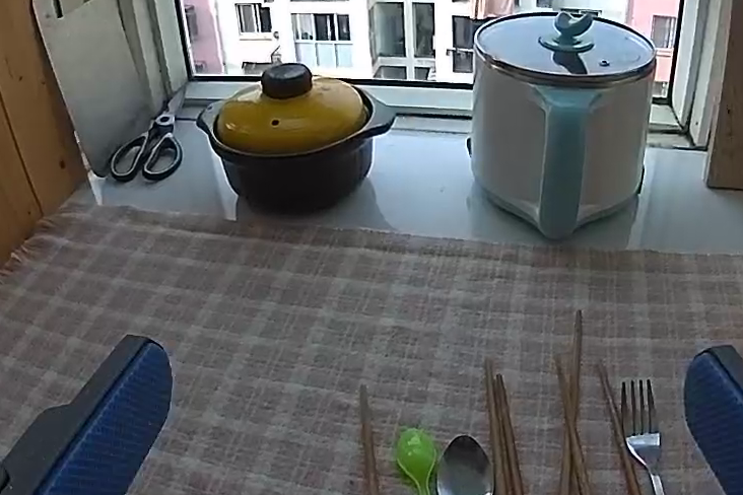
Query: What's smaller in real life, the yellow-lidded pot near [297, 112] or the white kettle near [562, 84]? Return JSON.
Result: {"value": "yellow-lidded pot"}
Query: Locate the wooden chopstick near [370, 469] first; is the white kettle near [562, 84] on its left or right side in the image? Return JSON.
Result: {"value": "right"}
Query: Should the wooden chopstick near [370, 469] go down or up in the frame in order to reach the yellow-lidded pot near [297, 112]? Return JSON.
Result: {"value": "up"}
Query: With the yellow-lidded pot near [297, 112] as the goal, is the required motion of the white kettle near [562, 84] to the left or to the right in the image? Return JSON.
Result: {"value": "left"}
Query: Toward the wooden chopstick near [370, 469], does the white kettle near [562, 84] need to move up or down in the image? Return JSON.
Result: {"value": "down"}
